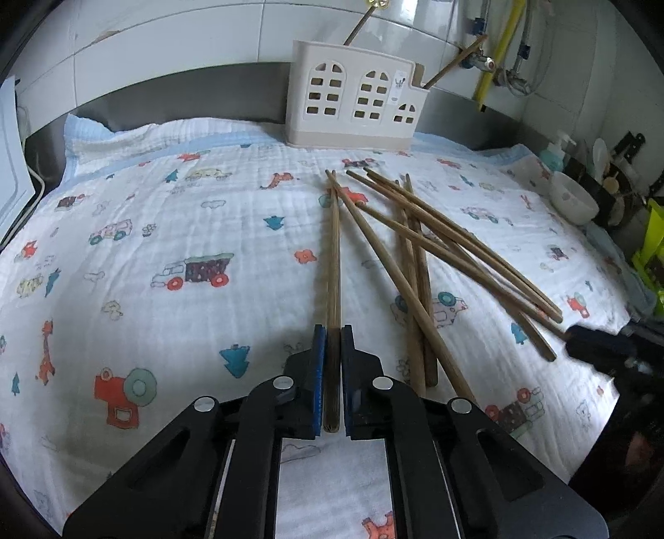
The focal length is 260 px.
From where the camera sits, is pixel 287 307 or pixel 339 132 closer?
pixel 287 307

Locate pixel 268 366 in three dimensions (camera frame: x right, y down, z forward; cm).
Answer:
(-3.2, 4.8, 11.6)

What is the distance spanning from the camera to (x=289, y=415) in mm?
69

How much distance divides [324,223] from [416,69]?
0.309m

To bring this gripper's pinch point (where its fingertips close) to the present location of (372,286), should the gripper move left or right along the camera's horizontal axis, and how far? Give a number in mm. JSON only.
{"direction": "right", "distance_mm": 24}

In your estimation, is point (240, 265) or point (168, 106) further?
point (168, 106)

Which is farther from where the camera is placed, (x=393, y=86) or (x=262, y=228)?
(x=393, y=86)

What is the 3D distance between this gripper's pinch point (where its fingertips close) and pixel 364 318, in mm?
22

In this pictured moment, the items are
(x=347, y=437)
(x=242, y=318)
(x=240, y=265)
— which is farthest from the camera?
(x=240, y=265)

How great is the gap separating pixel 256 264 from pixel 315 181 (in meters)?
0.121

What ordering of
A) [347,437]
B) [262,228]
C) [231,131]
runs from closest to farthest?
[347,437] < [262,228] < [231,131]

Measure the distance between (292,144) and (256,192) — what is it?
12.6 centimetres

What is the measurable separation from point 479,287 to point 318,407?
155 millimetres

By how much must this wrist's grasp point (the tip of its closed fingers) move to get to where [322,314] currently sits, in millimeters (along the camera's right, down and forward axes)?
(-6, -9, 11)

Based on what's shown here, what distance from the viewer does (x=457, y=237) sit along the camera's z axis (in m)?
0.189

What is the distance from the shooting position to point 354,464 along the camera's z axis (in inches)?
3.45

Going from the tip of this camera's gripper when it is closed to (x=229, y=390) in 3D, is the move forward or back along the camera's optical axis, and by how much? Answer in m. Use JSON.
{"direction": "back", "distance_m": 0.027}

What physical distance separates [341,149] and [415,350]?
275 mm

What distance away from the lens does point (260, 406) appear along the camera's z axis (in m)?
0.066

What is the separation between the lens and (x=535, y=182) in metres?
0.399

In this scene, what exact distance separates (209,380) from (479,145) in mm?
644

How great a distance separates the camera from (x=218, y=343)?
0.389 ft

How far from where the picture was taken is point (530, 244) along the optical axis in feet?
0.764

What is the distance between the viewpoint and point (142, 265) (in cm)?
14.3

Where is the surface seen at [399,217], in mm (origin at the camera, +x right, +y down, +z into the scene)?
(56, -44, 212)

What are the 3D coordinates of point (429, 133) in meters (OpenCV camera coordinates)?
(0.187, -0.266, 0.430)

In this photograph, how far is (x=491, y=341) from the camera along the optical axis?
14.0 centimetres
